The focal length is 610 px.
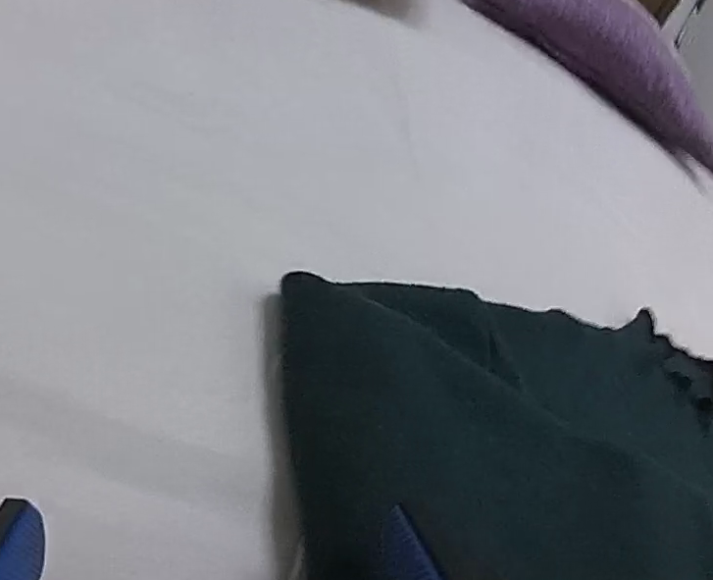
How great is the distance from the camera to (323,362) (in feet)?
0.582

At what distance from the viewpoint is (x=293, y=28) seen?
369 millimetres

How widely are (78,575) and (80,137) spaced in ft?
0.531

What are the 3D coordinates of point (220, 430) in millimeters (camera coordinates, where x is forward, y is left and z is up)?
(160, 37, -39)

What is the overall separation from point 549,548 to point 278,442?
3.78 inches

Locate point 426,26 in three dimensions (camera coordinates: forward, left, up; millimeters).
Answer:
(522, -75, 242)

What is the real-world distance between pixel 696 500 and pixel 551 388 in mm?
93

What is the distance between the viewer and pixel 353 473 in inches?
6.17

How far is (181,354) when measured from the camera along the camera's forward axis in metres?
0.169

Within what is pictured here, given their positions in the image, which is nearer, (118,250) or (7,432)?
(7,432)

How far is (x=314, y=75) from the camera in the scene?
33.4 cm

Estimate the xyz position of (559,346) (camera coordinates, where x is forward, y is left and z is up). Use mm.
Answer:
(251, -89, -22)

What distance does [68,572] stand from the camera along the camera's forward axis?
0.375ft

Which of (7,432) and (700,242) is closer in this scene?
(7,432)

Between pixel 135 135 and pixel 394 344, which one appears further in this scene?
pixel 135 135

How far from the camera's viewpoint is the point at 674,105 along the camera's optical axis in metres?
0.698

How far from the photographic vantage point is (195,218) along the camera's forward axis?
0.209 m

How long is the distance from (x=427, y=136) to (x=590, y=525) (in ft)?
0.780

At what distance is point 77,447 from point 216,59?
0.229 m

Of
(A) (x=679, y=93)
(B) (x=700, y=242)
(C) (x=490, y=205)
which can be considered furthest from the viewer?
(A) (x=679, y=93)

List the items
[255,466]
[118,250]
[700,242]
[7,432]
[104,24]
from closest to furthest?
[7,432]
[255,466]
[118,250]
[104,24]
[700,242]

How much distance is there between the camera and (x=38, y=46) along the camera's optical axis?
236mm

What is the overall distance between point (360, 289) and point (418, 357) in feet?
0.114
